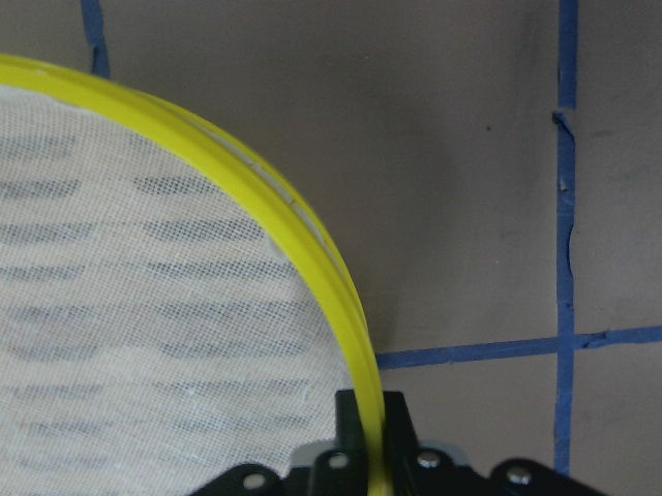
[request] Depth reading at the spot at x=250, y=159? I need it in centimeters. Leave out the unit.
[reply] 12.9
[request] Depth reading at the spot at x=240, y=242? I need it in centimeters. Leave out the unit.
[reply] 16.2
[request] Depth reading at the spot at x=178, y=62? I need it in centimeters. Leave out the unit.
[reply] 23.9
[request] Depth reading at the spot at x=166, y=246? I need it in centimeters. Leave out the unit.
[reply] 16.5
[request] Depth reading at the spot at x=567, y=339? I need it in centimeters. Leave out the unit.
[reply] 27.7
